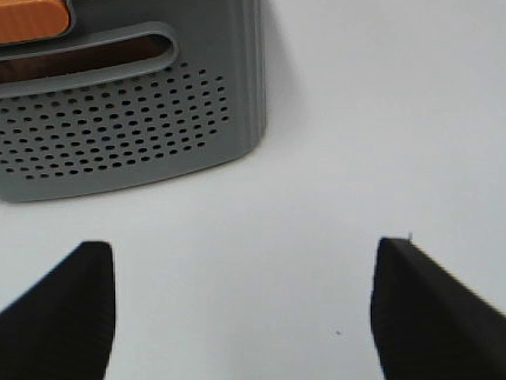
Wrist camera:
Teleop check — nudging the hand 0.2 m forward, would it still be short of the grey perforated basket near <114, 124>?
A: Yes
B: No
A
Compared with the jaws, is the grey perforated basket near <114, 124> on the left or the right?
A: right
B: left
B
